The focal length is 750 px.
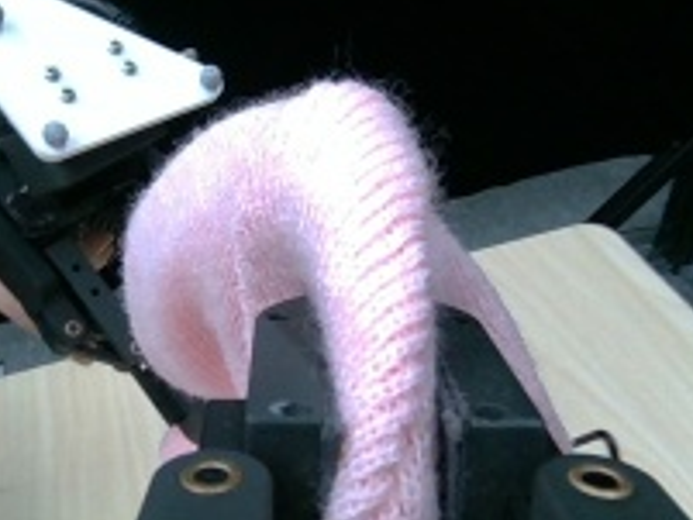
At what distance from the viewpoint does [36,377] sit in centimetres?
52.1

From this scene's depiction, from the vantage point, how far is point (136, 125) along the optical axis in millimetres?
203

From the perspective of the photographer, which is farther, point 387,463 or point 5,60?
point 5,60

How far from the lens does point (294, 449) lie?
0.249ft

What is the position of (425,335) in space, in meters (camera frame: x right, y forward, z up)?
(0.008, 0.083, -0.008)

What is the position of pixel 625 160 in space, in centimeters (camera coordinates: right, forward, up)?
(58.7, 165.1, 20.9)

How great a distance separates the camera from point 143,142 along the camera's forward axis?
22.0 centimetres

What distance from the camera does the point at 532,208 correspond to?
156.3cm

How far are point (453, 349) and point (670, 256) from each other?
5.348 ft

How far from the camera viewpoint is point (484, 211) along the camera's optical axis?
1555 mm

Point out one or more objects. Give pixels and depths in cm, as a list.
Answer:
- ribbed knit (367, 339): 8.3 cm

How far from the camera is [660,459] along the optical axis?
18.24 inches

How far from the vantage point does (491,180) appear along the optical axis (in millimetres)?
1451

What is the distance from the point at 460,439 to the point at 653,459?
435 millimetres

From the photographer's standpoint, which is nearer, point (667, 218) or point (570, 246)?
point (570, 246)

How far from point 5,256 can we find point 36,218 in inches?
0.62

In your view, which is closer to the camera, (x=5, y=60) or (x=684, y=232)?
(x=5, y=60)
